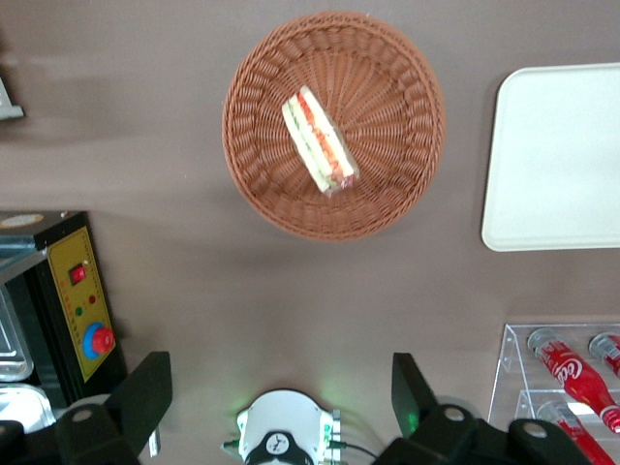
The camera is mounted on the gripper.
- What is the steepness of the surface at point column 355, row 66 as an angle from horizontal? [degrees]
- 3 degrees
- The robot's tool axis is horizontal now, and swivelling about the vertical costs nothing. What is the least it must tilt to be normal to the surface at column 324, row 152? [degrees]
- 49 degrees
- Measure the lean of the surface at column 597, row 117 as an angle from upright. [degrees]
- 89 degrees
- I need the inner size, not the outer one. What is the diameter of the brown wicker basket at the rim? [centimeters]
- 27.4 centimetres
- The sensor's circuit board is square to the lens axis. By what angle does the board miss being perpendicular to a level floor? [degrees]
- 70 degrees
